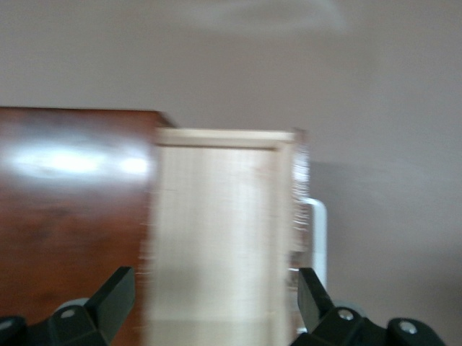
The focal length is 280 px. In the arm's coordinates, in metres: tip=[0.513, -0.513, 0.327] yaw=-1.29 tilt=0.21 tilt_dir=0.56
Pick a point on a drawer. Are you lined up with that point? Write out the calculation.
Drawer: at (216, 231)
Where the gripper would land: (235, 240)
Offset right in the picture ≈ -0.025 m
Offset up in the picture ≈ 0.012 m
Picture right, in the arm's axes = (cos(yaw), sin(yaw)) = (cos(-1.29), sin(-1.29)) = (0.277, -0.961)
Picture up, in the arm's axes = (-sin(yaw), cos(yaw)) = (0.961, 0.277)
Move = offset right · picture right + offset up · picture up = -0.025 · (0.277, -0.961) + 0.012 · (0.961, 0.277) = (0.005, 0.027) m
New position = tip + move = (0.513, -0.513) + (0.005, 0.027) = (0.518, -0.486) m
Length of the move = √(0.005² + 0.027²) = 0.027 m
Lined up (within 0.02 m)? 0.027 ≥ 0.02, so no
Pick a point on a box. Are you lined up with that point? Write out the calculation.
Box: at (72, 216)
Where the gripper would land: (235, 240)
Offset right in the picture ≈ -0.171 m
Offset up in the picture ≈ 0.037 m
Picture right, in the arm's axes = (cos(yaw), sin(yaw)) = (cos(-1.29), sin(-1.29)) = (0.277, -0.961)
Picture up, in the arm's axes = (-sin(yaw), cos(yaw)) = (0.961, 0.277)
Move = offset right · picture right + offset up · picture up = -0.171 · (0.277, -0.961) + 0.037 · (0.961, 0.277) = (-0.012, 0.175) m
New position = tip + move = (0.513, -0.513) + (-0.012, 0.175) = (0.501, -0.338) m
Length of the move = √((-0.012)² + 0.175²) = 0.175 m
Lined up (within 0.02 m)? 0.175 ≥ 0.02, so no
